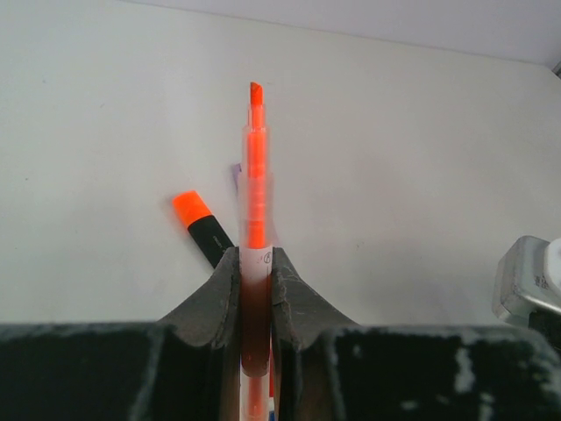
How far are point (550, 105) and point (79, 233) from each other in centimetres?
79.7

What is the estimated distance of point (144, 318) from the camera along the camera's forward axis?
0.902ft

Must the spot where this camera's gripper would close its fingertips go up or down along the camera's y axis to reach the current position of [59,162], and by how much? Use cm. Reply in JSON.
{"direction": "up", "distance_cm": 6.3}

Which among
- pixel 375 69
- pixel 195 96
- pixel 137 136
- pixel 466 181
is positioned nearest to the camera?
pixel 137 136

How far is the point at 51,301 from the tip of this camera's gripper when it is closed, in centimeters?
20.0

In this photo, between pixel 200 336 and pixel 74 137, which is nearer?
pixel 200 336

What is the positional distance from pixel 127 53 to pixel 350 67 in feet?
1.083

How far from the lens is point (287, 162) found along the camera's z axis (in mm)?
422

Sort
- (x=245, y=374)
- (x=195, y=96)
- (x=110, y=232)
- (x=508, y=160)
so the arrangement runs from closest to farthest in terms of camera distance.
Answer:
(x=245, y=374) → (x=110, y=232) → (x=195, y=96) → (x=508, y=160)

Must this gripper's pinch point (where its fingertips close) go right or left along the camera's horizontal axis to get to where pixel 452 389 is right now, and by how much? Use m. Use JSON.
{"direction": "right", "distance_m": 0.024}

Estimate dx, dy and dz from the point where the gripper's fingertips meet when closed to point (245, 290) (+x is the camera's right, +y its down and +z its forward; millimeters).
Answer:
(-1, 6, -34)

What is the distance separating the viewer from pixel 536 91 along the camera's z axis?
28.62 inches

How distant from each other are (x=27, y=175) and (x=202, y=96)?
0.708ft

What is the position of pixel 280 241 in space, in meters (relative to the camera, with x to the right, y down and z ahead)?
(0.000, 0.029, 0.353)

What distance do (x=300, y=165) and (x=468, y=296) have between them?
0.215 meters

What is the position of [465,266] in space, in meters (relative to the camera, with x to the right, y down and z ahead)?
(0.190, 0.058, 0.397)

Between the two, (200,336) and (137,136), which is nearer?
(200,336)

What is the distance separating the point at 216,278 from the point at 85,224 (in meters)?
0.248

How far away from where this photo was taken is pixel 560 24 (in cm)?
75.1

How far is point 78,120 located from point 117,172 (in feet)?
0.271

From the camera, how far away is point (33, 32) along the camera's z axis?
0.448 m

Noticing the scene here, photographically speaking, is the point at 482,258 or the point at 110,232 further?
the point at 482,258

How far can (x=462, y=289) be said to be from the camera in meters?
0.376

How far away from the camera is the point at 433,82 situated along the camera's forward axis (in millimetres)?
637

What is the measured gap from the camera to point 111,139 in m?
0.374

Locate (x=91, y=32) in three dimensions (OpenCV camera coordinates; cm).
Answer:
(-24.8, -23.3, 47.8)

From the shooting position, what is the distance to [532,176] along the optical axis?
53.7cm
